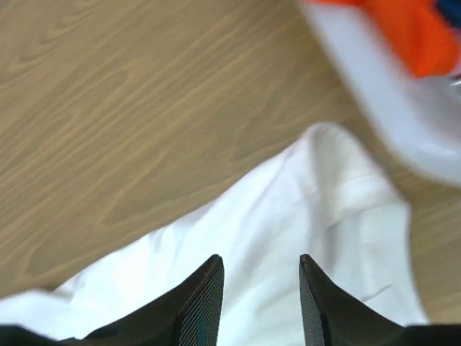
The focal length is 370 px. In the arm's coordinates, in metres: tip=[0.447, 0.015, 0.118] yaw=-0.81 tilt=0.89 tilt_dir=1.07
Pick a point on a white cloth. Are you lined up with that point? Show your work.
White cloth: at (320, 201)
Where the gripper would land if lowered straight down: (313, 241)
Gap right in the picture ≈ 0.005 m
Gap up in the picture ≈ 0.026 m
Picture right, in the arm's axes = (cos(yaw), sin(yaw)) = (cos(-0.81), sin(-0.81)) = (0.689, -0.724)
Picture up, in the arm's axes = (-sin(yaw), cos(yaw)) = (0.724, 0.689)
Move = gap right * picture right + gap up * picture up = 0.005 * (0.689, -0.724) + 0.026 * (0.724, 0.689) = (0.022, 0.014) m
New position = tip + move = (0.447, 0.015) + (0.022, 0.014) = (0.469, 0.029) m
Distance to move = sqrt(0.022^2 + 0.014^2) = 0.026 m
Lined up (within 0.02 m)? 0.026 >= 0.02, so no
